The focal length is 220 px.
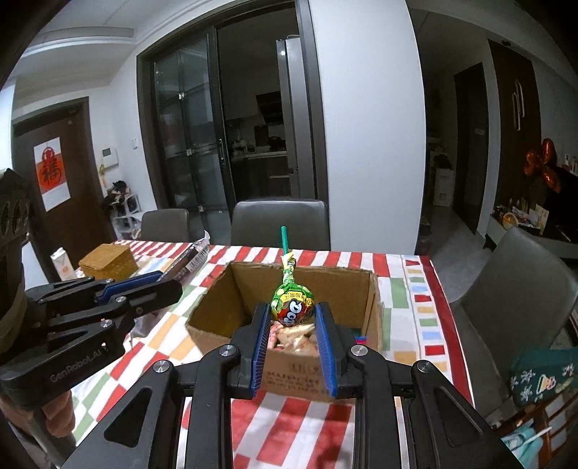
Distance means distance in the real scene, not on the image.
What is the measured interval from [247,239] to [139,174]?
168.1cm

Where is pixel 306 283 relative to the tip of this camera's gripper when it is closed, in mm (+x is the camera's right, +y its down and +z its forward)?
(21, 17, 209)

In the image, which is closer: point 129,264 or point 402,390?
point 402,390

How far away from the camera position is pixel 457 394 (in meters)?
0.05

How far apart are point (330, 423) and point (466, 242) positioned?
254.9 centimetres

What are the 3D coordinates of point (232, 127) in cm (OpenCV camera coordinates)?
(-104.7, -212.8, 341.4)

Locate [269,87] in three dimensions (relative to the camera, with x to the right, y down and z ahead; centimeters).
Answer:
(-34.8, -248.0, 276.2)

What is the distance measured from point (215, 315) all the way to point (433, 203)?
3488 millimetres

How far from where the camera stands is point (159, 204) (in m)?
1.80

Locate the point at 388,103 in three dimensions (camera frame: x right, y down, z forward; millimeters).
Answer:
(529, -800, 951)

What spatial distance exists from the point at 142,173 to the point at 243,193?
206.8 cm

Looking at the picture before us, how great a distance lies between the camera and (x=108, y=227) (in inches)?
68.80

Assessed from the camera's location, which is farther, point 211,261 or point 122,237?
point 122,237

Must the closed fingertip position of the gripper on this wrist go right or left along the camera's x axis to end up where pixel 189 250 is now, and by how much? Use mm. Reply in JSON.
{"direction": "left", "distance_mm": 76}

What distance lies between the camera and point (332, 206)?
4.477 feet

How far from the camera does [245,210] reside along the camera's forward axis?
2.709ft

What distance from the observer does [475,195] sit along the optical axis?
1.99 m

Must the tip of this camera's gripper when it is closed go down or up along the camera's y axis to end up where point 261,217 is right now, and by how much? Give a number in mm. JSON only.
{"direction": "up", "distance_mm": 150}

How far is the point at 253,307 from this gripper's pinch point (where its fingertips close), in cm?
29.0

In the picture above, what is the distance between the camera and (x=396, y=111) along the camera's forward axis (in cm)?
96.1

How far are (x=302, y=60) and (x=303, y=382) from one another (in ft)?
4.96

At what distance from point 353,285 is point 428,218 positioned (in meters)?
2.83

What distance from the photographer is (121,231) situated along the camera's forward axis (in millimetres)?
1841

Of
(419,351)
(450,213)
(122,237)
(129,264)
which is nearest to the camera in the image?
(419,351)

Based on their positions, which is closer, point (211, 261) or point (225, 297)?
point (225, 297)

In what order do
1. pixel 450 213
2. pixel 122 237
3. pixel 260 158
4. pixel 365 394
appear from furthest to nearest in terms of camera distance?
pixel 260 158
pixel 450 213
pixel 122 237
pixel 365 394

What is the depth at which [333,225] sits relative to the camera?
4.684 feet
